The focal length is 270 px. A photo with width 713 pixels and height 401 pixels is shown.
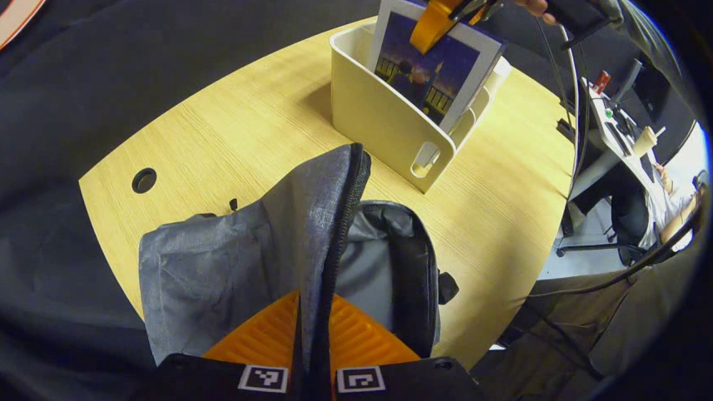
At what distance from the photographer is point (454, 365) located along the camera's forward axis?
70mm

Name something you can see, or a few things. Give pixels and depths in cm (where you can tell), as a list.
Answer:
- wooden table (243,124): 44.1 cm
- person (659,200)
- dark-covered book (434,71): 28.2 cm
- cream bookshelf (376,108): 34.8 cm
- grey schoolbag (218,266): 28.9 cm

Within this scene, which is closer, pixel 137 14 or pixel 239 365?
pixel 239 365

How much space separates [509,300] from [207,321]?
445 mm

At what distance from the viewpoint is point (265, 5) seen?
0.396 meters

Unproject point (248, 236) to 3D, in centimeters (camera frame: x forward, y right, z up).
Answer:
(31.5, -13.6, -5.4)

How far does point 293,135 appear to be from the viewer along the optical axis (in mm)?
442

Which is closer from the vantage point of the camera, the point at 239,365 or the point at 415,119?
the point at 239,365

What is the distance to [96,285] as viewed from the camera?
0.414m

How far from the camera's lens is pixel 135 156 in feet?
1.237

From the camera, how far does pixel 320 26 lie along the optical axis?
591 millimetres

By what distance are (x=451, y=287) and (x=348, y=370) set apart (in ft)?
0.993

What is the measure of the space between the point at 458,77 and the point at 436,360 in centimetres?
30.6

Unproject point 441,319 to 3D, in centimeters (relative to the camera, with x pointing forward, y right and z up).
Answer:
(33.6, 12.9, -19.1)

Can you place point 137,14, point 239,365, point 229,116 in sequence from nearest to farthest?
point 239,365 < point 137,14 < point 229,116

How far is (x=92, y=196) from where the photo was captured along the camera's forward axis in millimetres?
325

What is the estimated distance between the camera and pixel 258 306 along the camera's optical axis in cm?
27.7

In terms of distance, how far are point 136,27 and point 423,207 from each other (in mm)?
580
